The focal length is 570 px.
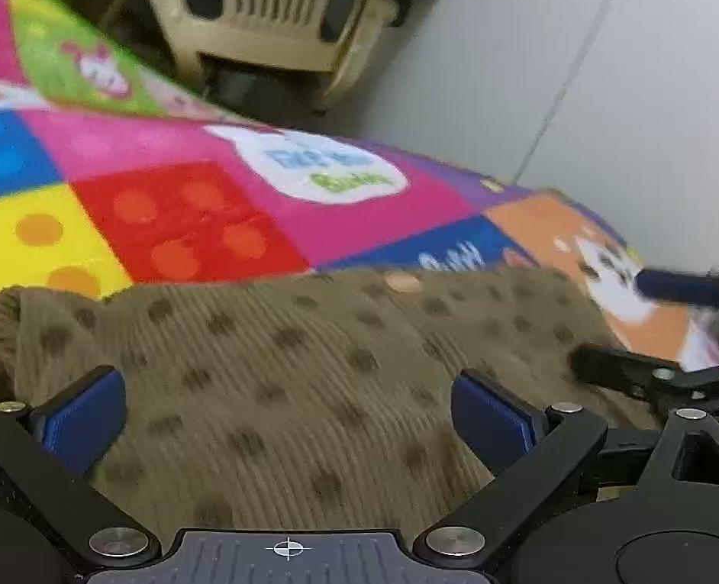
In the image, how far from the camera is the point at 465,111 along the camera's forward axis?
3.169 ft

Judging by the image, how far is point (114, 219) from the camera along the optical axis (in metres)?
0.256

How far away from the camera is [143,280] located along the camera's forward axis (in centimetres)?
23.8

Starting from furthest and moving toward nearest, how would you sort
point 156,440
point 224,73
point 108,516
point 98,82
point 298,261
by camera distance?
point 224,73, point 98,82, point 298,261, point 156,440, point 108,516

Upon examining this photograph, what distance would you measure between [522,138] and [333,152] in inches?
22.12

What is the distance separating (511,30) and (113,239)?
824 mm

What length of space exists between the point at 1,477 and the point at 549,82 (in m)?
0.902

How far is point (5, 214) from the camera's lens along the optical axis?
0.746 ft

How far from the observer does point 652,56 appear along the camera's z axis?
683 mm

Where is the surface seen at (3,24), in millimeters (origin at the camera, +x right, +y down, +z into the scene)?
(-396, -298, 505)

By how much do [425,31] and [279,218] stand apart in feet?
2.758

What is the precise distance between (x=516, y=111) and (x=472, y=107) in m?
0.096

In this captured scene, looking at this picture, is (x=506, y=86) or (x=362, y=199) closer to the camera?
(x=362, y=199)

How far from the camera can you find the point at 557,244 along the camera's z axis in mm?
457

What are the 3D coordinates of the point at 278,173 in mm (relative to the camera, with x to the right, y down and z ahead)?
(-49, -73, 349)

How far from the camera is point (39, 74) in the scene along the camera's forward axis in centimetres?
50.4

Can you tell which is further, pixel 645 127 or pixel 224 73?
pixel 224 73

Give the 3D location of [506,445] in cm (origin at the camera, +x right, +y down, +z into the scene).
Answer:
(3.1, 3.2, 11.3)

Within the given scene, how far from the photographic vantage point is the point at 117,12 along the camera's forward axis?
0.783m

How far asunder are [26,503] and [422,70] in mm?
1070

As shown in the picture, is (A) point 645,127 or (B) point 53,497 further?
(A) point 645,127

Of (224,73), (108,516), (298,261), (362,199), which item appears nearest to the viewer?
(108,516)

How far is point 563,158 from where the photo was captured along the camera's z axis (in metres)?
0.830
